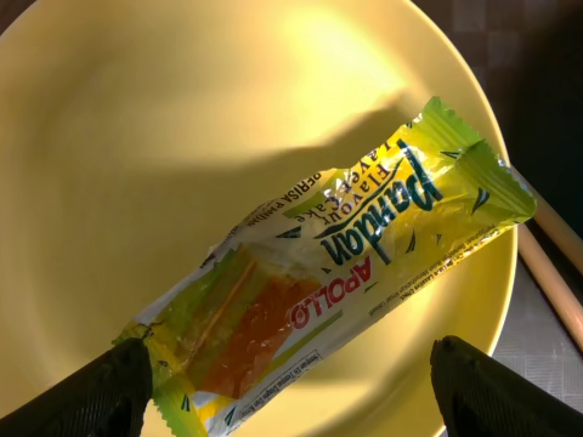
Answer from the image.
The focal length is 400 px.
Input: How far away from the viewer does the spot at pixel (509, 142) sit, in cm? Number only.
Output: 13.9
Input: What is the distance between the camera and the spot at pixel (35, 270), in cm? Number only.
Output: 13.9
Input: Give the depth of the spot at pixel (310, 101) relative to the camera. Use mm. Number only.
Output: 140
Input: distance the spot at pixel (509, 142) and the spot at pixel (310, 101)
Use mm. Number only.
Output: 72
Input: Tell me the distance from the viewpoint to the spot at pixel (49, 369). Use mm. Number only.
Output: 136
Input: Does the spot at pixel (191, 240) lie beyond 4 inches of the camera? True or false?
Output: True.
